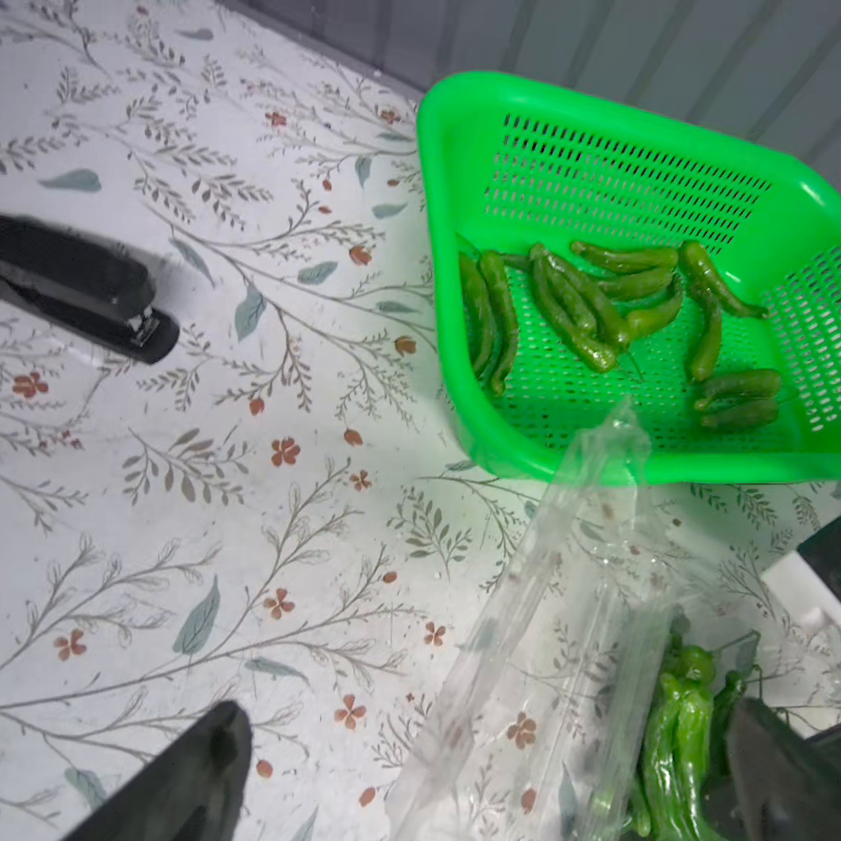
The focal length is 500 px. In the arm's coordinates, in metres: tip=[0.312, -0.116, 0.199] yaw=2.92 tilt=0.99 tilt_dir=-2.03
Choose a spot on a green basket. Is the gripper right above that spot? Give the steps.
Green basket: at (547, 164)
Where the gripper would land: (360, 719)
Error right in the image: about 0.089 m
Error up in the image: about 0.339 m
Image right, in the arm's axes = (cos(yaw), sin(yaw)) = (cos(2.92), sin(2.92)) = (-0.976, 0.220)
Image up, in the arm's axes = (-sin(yaw), cos(yaw)) = (-0.220, -0.976)
Move = error right * image right + error up * image up = 0.089 * (-0.976, 0.220) + 0.339 * (-0.220, -0.976) = (-0.161, -0.311) m
New position = tip + move = (0.312, -0.116) + (-0.161, -0.311) = (0.151, -0.427) m
Distance to move = sqrt((-0.161)^2 + (-0.311)^2) = 0.350 m
Lined up (within 0.02 m)? 0.350 >= 0.02, so no
